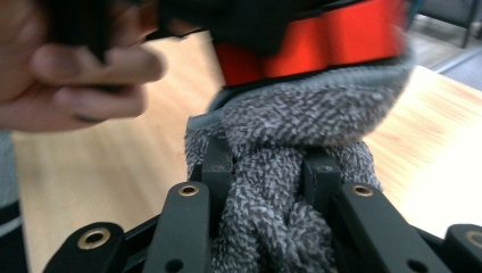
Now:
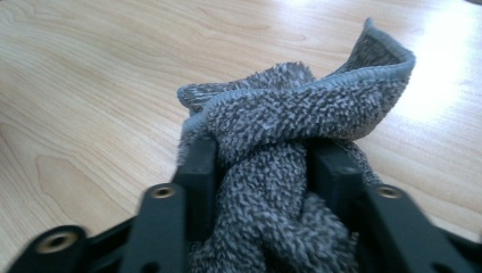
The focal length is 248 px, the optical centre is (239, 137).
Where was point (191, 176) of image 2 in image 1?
on the gripper
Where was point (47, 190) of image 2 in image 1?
hidden
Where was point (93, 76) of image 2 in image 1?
hidden
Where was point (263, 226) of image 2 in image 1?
moved
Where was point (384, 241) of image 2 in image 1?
on the gripper
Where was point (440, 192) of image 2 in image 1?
out of view
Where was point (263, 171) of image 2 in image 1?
moved
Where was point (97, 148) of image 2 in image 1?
hidden
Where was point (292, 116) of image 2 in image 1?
moved
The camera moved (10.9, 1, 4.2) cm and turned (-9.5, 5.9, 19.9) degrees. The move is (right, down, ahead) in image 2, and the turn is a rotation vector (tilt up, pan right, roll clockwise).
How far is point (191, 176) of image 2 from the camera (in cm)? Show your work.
Match in image 1: it moves with the camera, so can't triangulate
Estimated depth ≈ 7.2 cm
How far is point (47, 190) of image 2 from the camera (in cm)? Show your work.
Match in image 1: hidden, so can't triangulate
Estimated depth ≈ 15.6 cm
